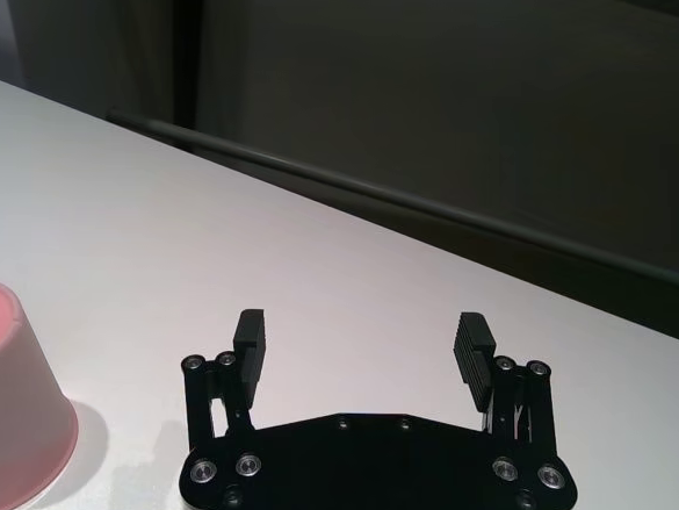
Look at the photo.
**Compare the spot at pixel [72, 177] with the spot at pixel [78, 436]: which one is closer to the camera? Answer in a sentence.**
Out of the spot at pixel [72, 177] and the spot at pixel [78, 436], closest to the camera is the spot at pixel [78, 436].

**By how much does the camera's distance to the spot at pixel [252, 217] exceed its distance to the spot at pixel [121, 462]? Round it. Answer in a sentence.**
The range offset of the spot at pixel [252, 217] beyond the spot at pixel [121, 462] is 18 centimetres.

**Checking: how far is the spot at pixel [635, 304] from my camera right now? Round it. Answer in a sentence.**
The scene depth at the spot at pixel [635, 304] is 95 centimetres.

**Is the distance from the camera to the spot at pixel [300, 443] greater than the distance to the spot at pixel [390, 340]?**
No

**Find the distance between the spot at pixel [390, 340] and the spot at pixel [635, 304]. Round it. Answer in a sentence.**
Between the spot at pixel [390, 340] and the spot at pixel [635, 304], the distance is 86 centimetres.

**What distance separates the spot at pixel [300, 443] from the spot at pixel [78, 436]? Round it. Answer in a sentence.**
distance from the spot at pixel [300, 443] to the spot at pixel [78, 436] is roughly 17 centimetres

